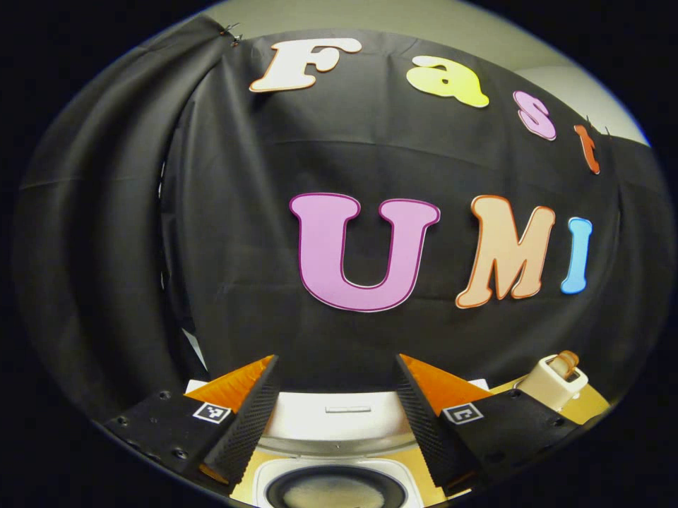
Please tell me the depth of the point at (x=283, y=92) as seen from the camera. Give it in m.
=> approximately 0.381 m
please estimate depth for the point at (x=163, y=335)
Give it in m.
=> approximately 0.337 m
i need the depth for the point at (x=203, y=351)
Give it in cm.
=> approximately 43.1 cm
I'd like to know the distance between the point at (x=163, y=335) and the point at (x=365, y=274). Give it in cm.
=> approximately 46.5 cm
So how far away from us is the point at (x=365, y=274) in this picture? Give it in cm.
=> approximately 45.7 cm
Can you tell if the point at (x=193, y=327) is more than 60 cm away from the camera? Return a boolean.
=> false
